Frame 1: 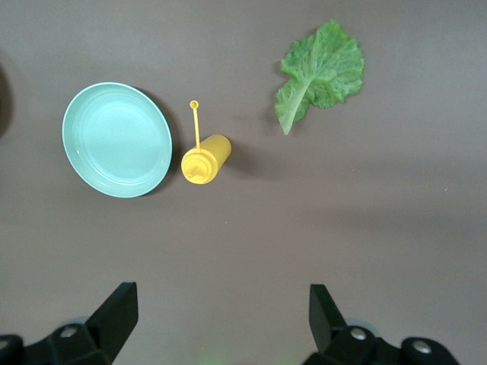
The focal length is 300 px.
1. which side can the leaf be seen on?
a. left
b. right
b
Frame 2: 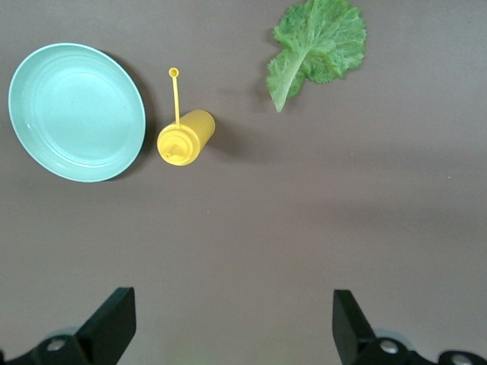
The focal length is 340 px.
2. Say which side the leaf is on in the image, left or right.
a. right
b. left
a
